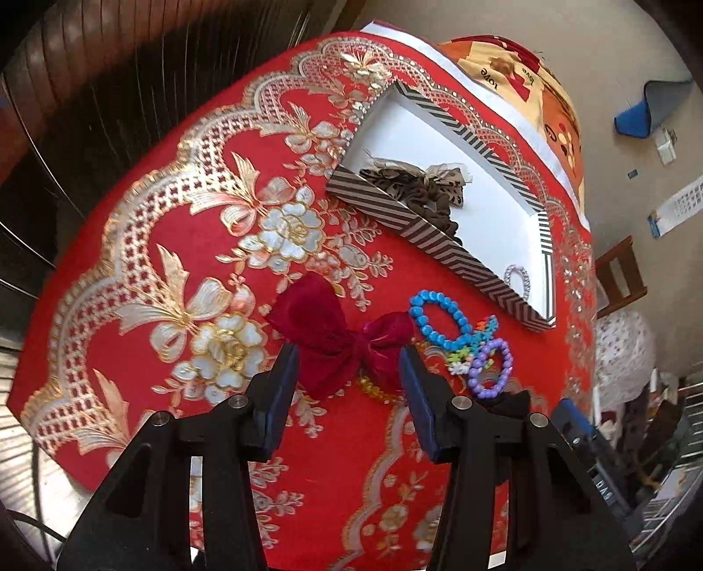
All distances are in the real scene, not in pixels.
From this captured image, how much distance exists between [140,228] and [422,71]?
1.530 ft

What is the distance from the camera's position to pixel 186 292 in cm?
16.3

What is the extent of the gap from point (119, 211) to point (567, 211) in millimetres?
745

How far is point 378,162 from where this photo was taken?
9.25 inches

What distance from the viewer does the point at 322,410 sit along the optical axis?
0.588 feet

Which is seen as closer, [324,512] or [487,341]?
[324,512]

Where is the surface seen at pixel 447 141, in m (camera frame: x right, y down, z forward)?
(0.147, -0.216, 0.339)

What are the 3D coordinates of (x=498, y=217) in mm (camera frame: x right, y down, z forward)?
(215, -101, 336)

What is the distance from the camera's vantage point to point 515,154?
0.389 m

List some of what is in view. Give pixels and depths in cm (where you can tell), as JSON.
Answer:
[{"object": "blue bead bracelet", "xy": [440, 318]}, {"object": "silver beaded bracelet", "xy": [518, 276]}, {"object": "striped box", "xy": [421, 228], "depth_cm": 22.2}, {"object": "leopard-print scrunchie", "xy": [412, 189], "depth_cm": 24.5}, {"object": "wooden chair", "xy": [620, 272]}, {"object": "purple bead bracelet", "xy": [490, 369]}]

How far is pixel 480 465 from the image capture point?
2.01 inches

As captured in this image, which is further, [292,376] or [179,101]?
[179,101]

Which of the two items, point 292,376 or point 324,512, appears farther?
point 324,512

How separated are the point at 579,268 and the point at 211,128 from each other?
73.4 centimetres

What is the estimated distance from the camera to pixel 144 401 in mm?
131

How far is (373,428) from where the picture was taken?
19.0 cm

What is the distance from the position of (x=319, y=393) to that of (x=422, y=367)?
0.286ft

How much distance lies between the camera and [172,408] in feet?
0.454
